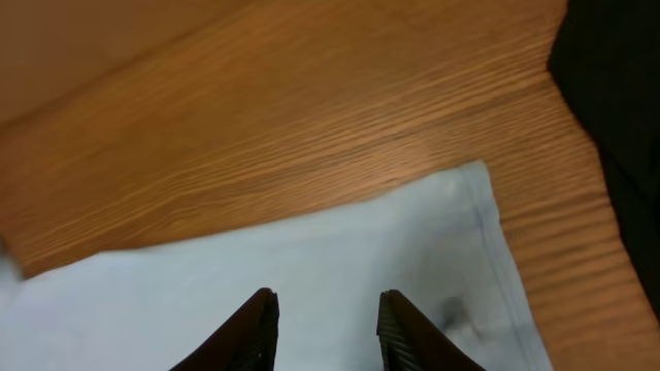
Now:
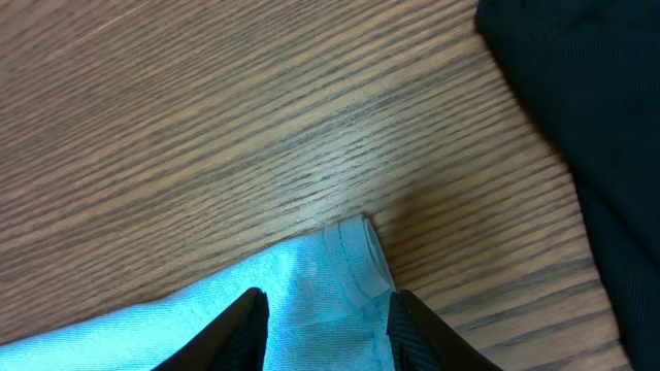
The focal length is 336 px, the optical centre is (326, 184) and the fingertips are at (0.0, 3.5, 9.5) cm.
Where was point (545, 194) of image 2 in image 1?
[581, 156]
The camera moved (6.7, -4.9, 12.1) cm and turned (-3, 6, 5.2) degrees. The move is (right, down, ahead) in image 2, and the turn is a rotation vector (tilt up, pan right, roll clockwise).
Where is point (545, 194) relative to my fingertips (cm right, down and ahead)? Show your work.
In image 1: (581, 156)
Lens distortion: small
Without the rotation = (581, 156) rotated by (3, -6, -5.2) degrees = (527, 121)
Disparity in y = 121 - 194 = -73 px
Pixels from centre = 121 - 184 = -63 px
Depth = (focal length * move down - pixels from centre * move ahead) / disparity = (336 * (-4.9) - (-63) * 12.1) / (-73) = (-1646.4 - (-762.3)) / (-73) = -884.1 / (-73) = 12.1 cm
Right of the camera = (x - centre x) * depth / focal length = (545 - 326) * 12.1 / 336 = 7.9 cm
Down from the camera = (y - centre y) * depth / focal length = (194 - 184) * 12.1 / 336 = 0.4 cm
Offset = (right, down, depth) - fingertips = (7.9, 0.4, 12.1) - (0.0, 3.5, 9.5) = (7.9, -3.1, 2.6) cm
If I closed now, would that point be between the fingertips? no
